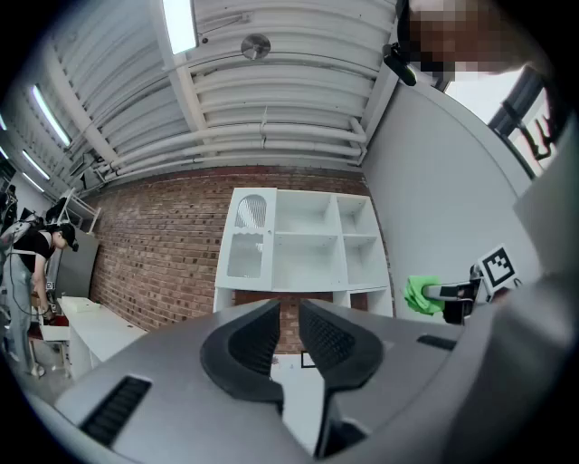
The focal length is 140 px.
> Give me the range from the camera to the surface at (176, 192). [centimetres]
130.7 centimeters
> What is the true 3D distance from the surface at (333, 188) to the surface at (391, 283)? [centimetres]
109.5 centimeters
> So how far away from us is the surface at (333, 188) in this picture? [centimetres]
139.5 centimeters
